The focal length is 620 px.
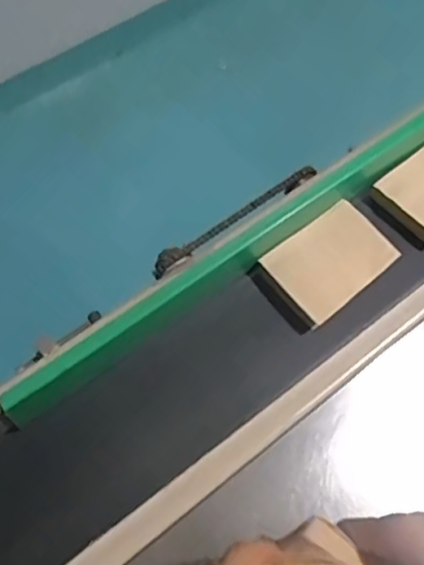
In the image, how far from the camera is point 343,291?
20.66 inches

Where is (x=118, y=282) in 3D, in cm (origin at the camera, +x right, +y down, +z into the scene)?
(-21.5, -0.1, 142.5)

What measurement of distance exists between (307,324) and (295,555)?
0.184 metres

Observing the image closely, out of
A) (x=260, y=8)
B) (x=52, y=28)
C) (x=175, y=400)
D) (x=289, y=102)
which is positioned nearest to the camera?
(x=175, y=400)

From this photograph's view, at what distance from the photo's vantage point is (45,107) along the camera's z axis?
134.4 centimetres

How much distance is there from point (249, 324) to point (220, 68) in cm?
199.9

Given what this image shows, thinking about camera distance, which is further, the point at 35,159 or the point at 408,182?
the point at 35,159

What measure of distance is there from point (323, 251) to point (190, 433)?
210mm

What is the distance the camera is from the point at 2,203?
129.1 cm

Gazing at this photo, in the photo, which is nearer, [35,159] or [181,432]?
[181,432]

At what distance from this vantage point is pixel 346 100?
8.368 ft

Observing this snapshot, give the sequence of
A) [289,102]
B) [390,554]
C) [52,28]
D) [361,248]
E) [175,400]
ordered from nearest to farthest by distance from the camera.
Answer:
[390,554] < [361,248] < [175,400] < [52,28] < [289,102]

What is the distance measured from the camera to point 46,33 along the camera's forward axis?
1.562 m

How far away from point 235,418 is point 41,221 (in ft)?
2.862

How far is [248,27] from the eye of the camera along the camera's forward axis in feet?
7.698

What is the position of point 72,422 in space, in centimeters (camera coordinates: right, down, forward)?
(-12.2, 12.0, 55.2)

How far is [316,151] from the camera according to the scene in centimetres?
263.3

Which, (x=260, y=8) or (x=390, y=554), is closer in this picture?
(x=390, y=554)

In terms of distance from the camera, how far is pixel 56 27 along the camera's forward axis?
1.566 m

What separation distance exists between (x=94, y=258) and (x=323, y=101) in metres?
1.556

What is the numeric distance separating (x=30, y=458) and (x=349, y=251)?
1.046ft

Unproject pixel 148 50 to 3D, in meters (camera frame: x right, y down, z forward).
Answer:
(-0.234, -0.852, 2.199)

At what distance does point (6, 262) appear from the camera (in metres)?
1.305
